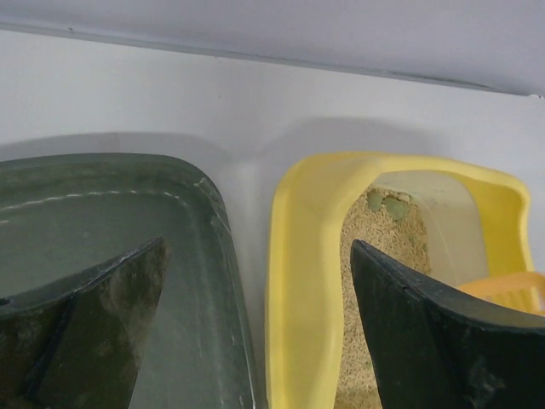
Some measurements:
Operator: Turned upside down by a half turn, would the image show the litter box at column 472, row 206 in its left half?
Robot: yes
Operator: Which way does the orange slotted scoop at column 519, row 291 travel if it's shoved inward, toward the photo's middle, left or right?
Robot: left
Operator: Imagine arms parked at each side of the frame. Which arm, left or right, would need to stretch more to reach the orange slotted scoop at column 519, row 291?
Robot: left
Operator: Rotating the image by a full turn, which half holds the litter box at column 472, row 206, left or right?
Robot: right
